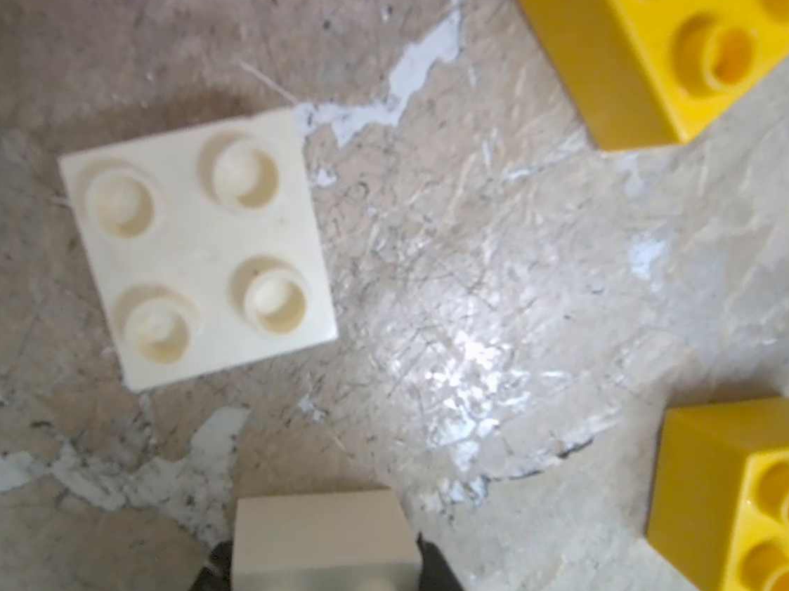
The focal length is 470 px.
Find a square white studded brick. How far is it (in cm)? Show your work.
Position in the image: (192, 204)
Edges: (93, 275), (315, 219)
Size in pixels = sqrt((315 - 93)**2 + (275 - 219)**2) = 229 px
Physical size ~ 3.1 cm
Depth = focal length * physical size / size in pixels = 470 * 3.1 / 229 = 6.4 cm
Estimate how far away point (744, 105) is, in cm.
9.3
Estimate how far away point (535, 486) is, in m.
0.104
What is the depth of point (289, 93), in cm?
8.1
